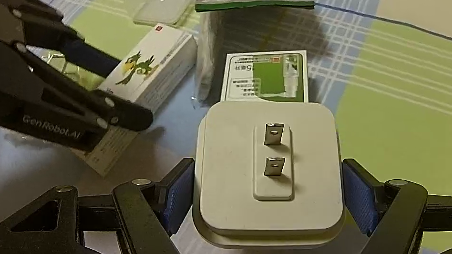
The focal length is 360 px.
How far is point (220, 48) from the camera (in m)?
0.291
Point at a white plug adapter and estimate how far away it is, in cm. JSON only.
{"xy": [268, 167], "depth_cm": 11.7}
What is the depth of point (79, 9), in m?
0.353
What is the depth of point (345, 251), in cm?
16.4
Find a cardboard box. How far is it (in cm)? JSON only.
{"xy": [271, 76], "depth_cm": 22.9}
